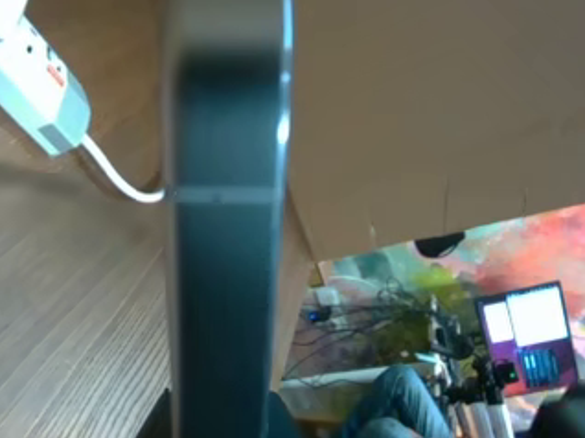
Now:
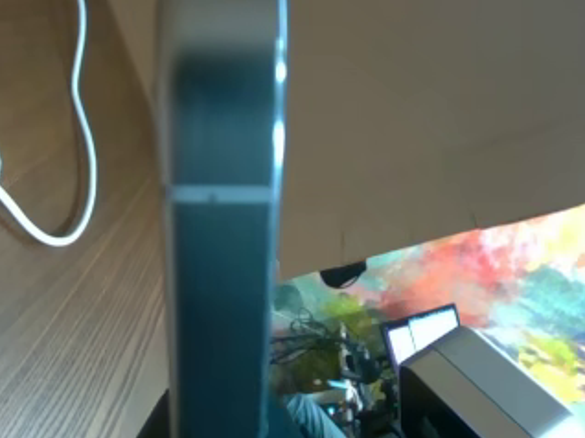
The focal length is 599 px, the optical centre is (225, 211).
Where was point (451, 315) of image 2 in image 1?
[555, 293]
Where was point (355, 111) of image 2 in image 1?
[469, 65]
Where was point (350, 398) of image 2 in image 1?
[439, 373]
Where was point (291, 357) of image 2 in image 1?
[377, 327]
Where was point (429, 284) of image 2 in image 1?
[531, 259]
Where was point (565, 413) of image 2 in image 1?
out of view
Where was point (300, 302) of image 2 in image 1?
[389, 271]
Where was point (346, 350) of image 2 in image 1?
[437, 323]
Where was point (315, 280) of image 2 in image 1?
[408, 249]
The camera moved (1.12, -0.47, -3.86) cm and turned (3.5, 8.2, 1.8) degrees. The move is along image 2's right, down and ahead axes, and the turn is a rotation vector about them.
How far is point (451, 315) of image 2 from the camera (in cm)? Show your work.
Match in image 1: (555, 293)
Lens distortion: small
Corrected for the turn = (555, 293) rotated by (-3.5, -8.2, -1.8) degrees = (456, 316)
Shift in x = 456 − 451 = 5 px, too small to triangulate
Depth ≈ 244.5 cm
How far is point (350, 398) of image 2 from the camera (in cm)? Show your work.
Match in image 1: (439, 373)
Lens distortion: small
Corrected for the turn = (439, 373) rotated by (-3.5, -8.2, -1.8) degrees = (355, 400)
Shift in x = 355 − 350 = 5 px, too small to triangulate
Depth ≈ 217.7 cm
